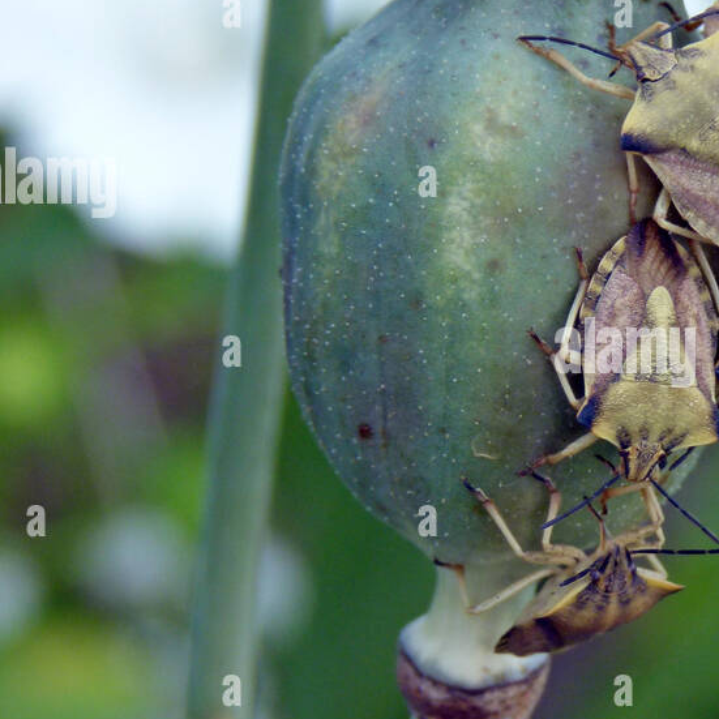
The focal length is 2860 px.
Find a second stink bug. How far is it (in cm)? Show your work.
Position in the image: (642, 354)
Edge pixels: (638, 483), (647, 219)
Span in pixels = sqrt((647 - 638)^2 + (483 - 219)^2) = 264 px
Real span: about 1.2 cm
Distance from the camera = focal length * real span / span in pixels = 2860 * 1.2 / 264 = 13.0 cm
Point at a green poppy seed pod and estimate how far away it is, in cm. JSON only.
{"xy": [463, 218], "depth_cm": 13.0}
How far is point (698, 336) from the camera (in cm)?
13.2
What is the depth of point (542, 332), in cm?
13.2
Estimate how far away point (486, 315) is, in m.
0.132
